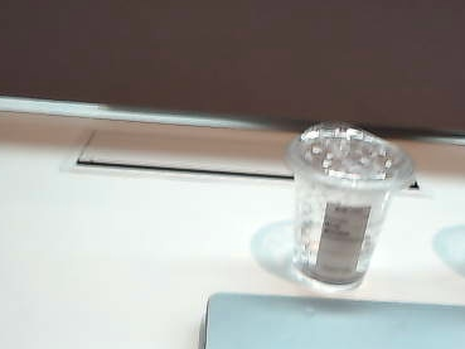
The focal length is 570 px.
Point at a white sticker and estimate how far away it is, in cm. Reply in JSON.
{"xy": [344, 221], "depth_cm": 41.2}
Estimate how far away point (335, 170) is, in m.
0.408
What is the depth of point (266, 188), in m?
0.604
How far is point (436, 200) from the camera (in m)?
0.607
